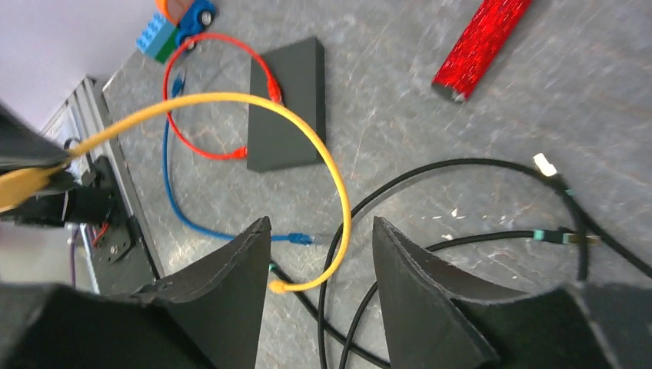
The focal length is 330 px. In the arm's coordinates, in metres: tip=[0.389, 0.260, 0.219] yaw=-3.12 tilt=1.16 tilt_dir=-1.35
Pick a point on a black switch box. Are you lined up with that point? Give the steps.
Black switch box: pixel (281, 149)
Where the gripper would land, going straight down: (410, 246)
Offset right in the picture ≈ -0.140 m
Offset up in the picture ≈ 0.116 m
Picture right, in the arm's axes = (cos(yaw), sin(yaw)) = (cos(-3.12), sin(-3.12)) = (-1.000, -0.022)
Picture up, in the arm's axes = (-sin(yaw), cos(yaw)) = (0.022, -1.000)
Move = offset right * picture right + offset up * picture up = -0.140 * (-1.000, -0.022) + 0.116 * (0.022, -1.000) = (0.143, -0.113) m
New position = tip + move = (0.389, 0.260) + (0.143, -0.113) = (0.532, 0.147) m
Length of the move = sqrt(0.143^2 + (-0.113)^2) = 0.182 m
Lined up (within 0.02 m)? 0.182 >= 0.02, so no
